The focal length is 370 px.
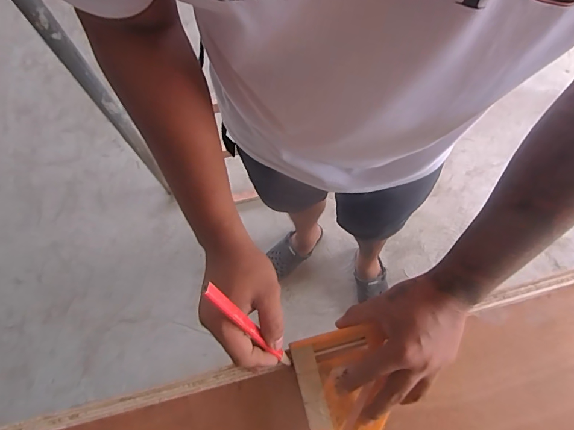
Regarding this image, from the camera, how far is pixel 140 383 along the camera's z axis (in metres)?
1.148

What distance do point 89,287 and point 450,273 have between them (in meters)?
1.318

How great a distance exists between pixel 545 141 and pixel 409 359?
23.3 centimetres

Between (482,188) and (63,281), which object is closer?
(63,281)

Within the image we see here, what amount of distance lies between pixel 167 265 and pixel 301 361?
105.1cm

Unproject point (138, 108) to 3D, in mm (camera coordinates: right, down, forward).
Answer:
(-147, -105, 372)

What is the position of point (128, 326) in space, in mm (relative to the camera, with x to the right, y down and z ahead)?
(-556, 392, 1282)

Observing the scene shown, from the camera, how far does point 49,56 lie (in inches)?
65.02

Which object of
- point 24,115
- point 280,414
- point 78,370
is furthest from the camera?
point 24,115

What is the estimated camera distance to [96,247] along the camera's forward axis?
137.6 cm

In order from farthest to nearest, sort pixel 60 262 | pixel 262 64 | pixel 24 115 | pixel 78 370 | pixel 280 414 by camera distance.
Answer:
pixel 24 115, pixel 60 262, pixel 78 370, pixel 280 414, pixel 262 64

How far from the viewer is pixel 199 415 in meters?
0.419

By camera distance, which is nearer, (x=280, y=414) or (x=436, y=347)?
(x=436, y=347)

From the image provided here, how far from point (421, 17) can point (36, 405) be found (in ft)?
4.963

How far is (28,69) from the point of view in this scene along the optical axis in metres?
1.668

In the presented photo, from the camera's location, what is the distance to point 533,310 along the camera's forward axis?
1.510 ft

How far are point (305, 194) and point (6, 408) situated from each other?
118.9cm

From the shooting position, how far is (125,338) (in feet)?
4.199

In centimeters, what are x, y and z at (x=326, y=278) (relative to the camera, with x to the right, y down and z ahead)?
(14.5, 23.4, 133.8)

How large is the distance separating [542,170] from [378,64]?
0.605ft

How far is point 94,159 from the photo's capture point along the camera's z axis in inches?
57.63

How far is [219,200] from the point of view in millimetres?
371

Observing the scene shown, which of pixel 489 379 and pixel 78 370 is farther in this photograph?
pixel 78 370
